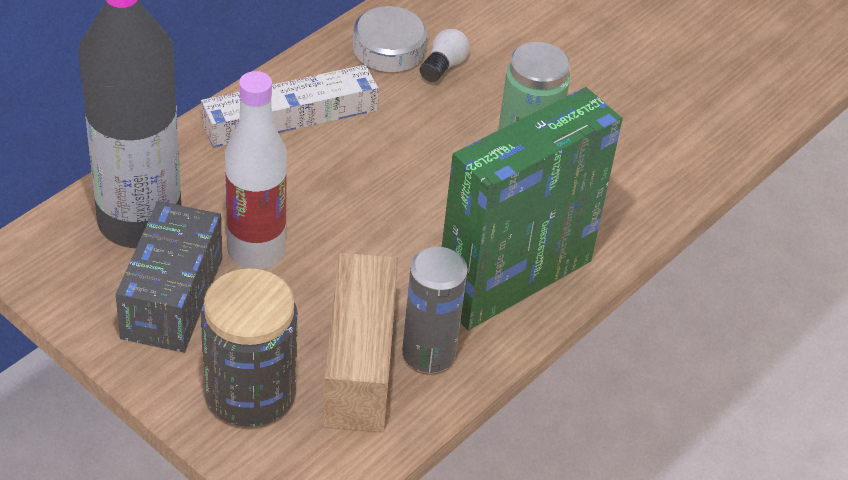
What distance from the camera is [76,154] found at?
231.5cm

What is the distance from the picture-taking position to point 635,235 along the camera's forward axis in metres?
1.77

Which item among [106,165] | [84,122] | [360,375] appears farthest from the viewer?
[84,122]

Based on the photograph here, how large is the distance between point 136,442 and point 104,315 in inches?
31.24

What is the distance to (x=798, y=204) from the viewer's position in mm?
2826

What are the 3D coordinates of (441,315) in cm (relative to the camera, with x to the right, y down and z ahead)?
(1.6, 7.1, 155.6)

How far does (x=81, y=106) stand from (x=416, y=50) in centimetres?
58.6

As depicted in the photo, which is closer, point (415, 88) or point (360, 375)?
point (360, 375)

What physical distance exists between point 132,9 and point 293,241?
1.075 feet

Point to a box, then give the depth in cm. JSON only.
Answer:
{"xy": [530, 201], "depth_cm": 157.7}

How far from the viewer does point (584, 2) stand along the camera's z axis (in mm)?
2027

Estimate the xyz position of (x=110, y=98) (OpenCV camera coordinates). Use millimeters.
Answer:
(-293, -132, 1555)

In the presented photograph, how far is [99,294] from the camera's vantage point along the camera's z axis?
1663 mm

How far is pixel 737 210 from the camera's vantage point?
2806 mm

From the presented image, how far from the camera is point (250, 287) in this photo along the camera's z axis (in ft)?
4.93

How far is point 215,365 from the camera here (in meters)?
1.51

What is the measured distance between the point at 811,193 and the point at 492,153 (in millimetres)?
1436

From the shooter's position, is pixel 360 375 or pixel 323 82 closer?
pixel 360 375
